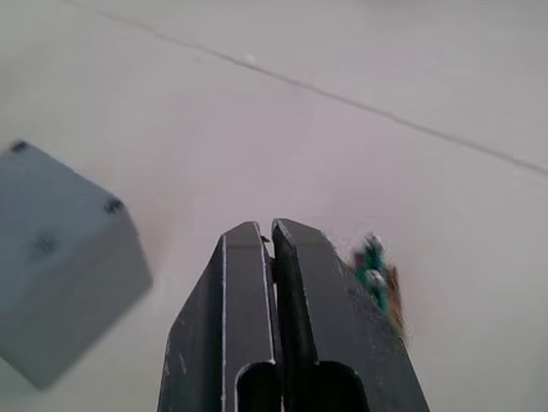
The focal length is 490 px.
Give the depth of the point at (397, 275) relative to the camera. A rough figure will do. Don't use digits.

Twenty-two centimetres.

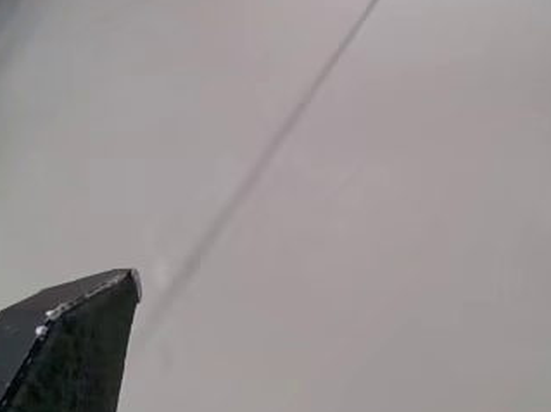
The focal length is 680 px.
Give the depth of the point at (126, 283) relative to the camera. A rough figure will do. Don't use digits.

Ten centimetres.

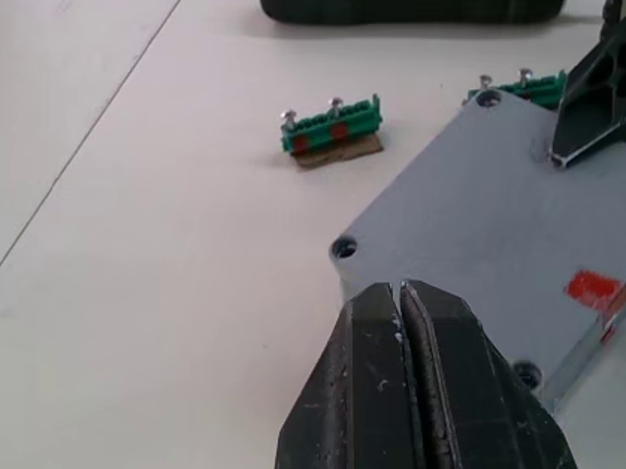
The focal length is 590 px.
Give the depth of the point at (82, 206) relative to the camera. A rough figure will do. Don't use digits.

Twenty-seven centimetres.

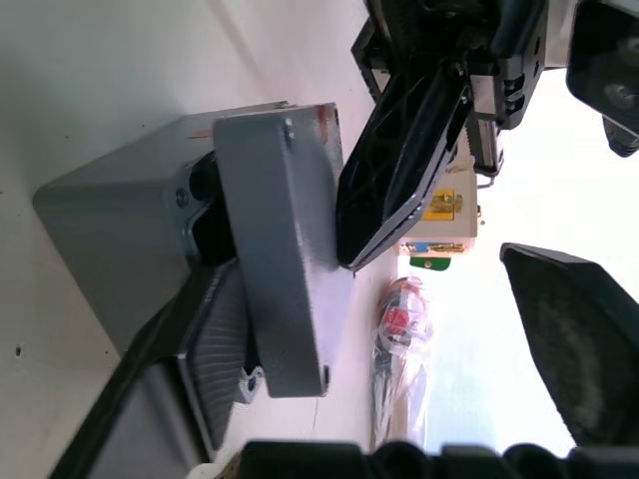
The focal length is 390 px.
Give the depth of the point at (52, 15) relative to the camera. A rough figure will do. Don't use digits.

Ten centimetres.

